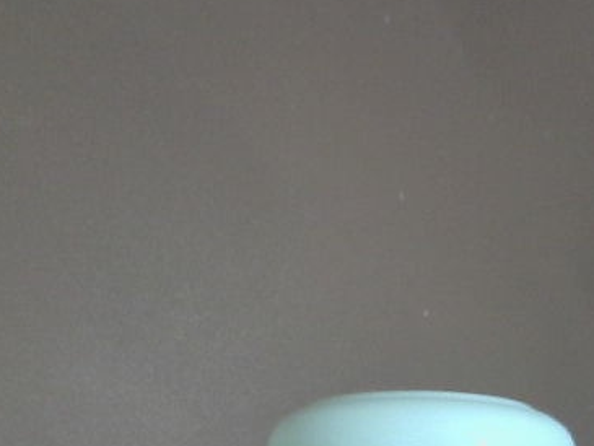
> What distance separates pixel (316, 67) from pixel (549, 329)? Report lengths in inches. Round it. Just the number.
4
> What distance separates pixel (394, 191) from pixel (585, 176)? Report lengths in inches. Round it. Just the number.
2
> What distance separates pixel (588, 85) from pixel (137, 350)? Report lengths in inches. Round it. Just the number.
6
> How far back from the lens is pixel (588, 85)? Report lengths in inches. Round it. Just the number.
7
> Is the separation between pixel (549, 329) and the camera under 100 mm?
No
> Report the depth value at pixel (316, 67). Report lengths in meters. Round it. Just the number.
0.18
